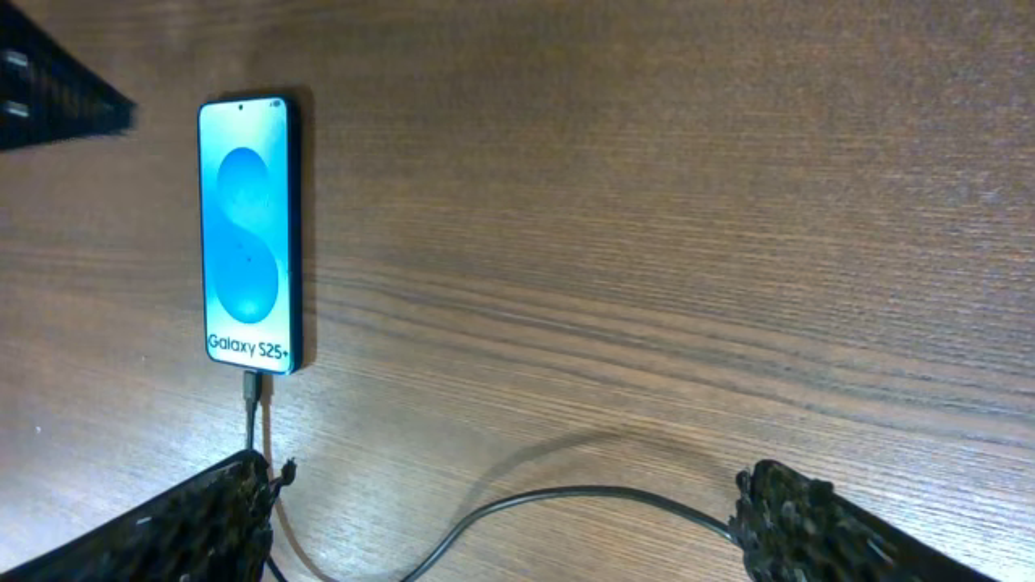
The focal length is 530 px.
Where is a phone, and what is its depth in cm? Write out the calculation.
Pixel: (249, 160)
Edge pixels: (247, 100), (256, 369)
Size in the image = √((256 - 247)² + (369 - 100)²) = 269 px
Actual size ≈ 15.7 cm
Depth = focal length × actual size / size in the image = 530 × 15.7 / 269 = 30.9 cm
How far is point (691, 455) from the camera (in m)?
0.228
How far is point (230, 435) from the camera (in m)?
0.340
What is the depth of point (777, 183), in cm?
20.7
